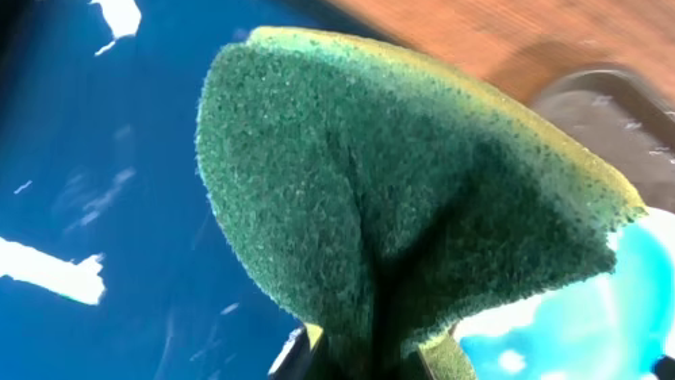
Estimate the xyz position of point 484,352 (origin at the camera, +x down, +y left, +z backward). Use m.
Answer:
(0.101, -0.092, -0.265)

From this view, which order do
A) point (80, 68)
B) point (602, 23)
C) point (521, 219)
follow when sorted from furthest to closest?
1. point (602, 23)
2. point (80, 68)
3. point (521, 219)

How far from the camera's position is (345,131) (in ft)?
0.268

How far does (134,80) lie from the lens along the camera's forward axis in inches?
7.63

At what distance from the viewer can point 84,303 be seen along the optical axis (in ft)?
0.720

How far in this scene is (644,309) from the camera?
0.883 feet

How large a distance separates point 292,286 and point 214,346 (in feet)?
0.587

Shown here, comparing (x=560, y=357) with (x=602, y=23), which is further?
(x=560, y=357)

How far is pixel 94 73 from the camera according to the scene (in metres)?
0.191

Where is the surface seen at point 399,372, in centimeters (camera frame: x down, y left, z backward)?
(2.9, -1.0, -6.9)

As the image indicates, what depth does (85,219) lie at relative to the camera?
8.18 inches

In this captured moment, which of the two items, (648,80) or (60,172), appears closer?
(60,172)

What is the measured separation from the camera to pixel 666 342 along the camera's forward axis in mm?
283

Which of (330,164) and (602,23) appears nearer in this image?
(330,164)

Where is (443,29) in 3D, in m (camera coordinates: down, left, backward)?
(-0.078, -0.051, -0.208)

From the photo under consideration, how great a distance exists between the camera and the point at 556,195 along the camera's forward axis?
0.229 feet

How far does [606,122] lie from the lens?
23.1cm

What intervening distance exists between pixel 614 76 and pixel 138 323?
0.271 m

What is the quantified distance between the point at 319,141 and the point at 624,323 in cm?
28.5

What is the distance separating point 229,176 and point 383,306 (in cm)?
3.8

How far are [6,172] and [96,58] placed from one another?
2.49 inches

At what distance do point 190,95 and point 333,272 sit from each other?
0.480 feet

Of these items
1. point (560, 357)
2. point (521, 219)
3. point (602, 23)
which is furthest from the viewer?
point (560, 357)
